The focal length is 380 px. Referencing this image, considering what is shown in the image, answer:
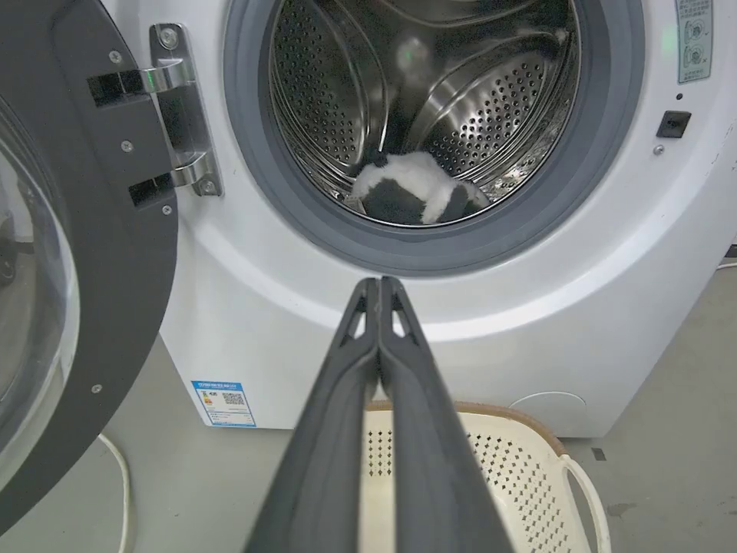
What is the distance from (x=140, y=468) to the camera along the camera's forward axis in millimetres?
573

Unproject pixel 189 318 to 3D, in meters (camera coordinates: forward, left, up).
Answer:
(0.447, 0.211, -0.049)

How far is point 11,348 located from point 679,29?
21.15 inches

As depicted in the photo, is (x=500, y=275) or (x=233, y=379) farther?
(x=233, y=379)

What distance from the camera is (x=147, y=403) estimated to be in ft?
2.154

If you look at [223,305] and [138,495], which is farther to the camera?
[138,495]

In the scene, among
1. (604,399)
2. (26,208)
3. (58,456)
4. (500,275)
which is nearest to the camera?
(26,208)

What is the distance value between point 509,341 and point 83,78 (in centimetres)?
44.5

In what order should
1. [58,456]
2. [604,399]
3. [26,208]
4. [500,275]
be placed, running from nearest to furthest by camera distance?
[26,208], [58,456], [500,275], [604,399]

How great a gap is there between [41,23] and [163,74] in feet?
0.263

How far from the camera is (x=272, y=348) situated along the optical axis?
0.469 m

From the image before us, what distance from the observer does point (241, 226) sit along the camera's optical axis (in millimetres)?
389

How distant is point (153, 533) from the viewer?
0.504 metres

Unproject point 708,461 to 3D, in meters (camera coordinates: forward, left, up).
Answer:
(0.542, -0.529, -0.290)

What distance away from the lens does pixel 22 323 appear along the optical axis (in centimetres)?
26.0

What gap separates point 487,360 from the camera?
0.455 meters

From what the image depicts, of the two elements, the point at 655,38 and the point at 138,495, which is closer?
the point at 655,38

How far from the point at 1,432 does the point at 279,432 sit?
0.417 meters

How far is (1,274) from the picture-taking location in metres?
0.247

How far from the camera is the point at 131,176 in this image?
0.917 ft

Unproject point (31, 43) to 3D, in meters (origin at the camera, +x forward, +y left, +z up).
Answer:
(0.207, 0.192, 0.133)

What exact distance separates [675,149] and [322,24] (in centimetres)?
34.8

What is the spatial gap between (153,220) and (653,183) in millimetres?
438
